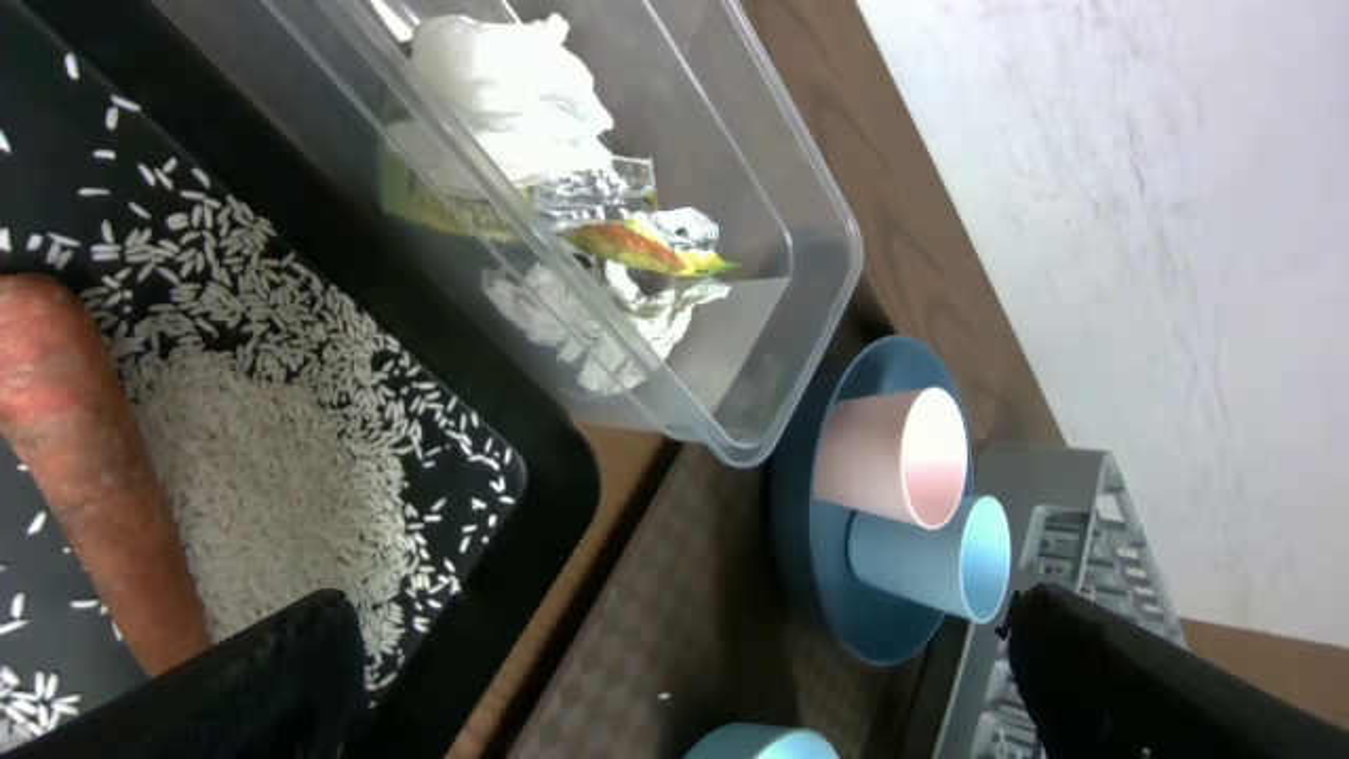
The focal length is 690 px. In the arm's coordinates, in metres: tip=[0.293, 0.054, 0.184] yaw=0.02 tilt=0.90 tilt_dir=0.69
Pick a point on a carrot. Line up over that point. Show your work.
Carrot: pixel (68, 422)
Going straight down, the gripper lands at: (280, 497)
Gap right in the image ≈ -0.056 m
Gap up in the image ≈ 0.025 m
Image right, in the arm's axes = (cos(yaw), sin(yaw)) = (cos(0.02), sin(0.02)) = (1.000, 0.020)
Image up, in the arm's axes = (-sin(yaw), cos(yaw)) = (-0.020, 1.000)
Move = gap right × image right + gap up × image up = -0.056 × (1.000, 0.020) + 0.025 × (-0.020, 1.000) = (-0.057, 0.024) m
New position = tip + move = (0.293, 0.054) + (-0.057, 0.024) = (0.236, 0.078) m
Distance to move = √((-0.057)² + 0.024²) = 0.062 m
Already lined up (within 0.02 m)? 0.062 ≥ 0.02, so no
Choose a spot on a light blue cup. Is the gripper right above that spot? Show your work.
Light blue cup: pixel (943, 568)
Going straight down, the gripper lands at: (280, 497)
Gap right in the image ≈ 0.325 m
Gap up in the image ≈ -0.058 m
Image right, in the arm's axes = (cos(yaw), sin(yaw)) = (cos(0.02), sin(0.02)) = (1.000, 0.020)
Image up, in the arm's axes = (-sin(yaw), cos(yaw)) = (-0.020, 1.000)
Move = gap right × image right + gap up × image up = 0.325 × (1.000, 0.020) + (-0.058) × (-0.020, 1.000) = (0.326, -0.052) m
New position = tip + move = (0.293, 0.054) + (0.326, -0.052) = (0.619, 0.002) m
Distance to move = √(0.326² + (-0.052)²) = 0.330 m
Lined up (within 0.02 m)? 0.330 ≥ 0.02, so no
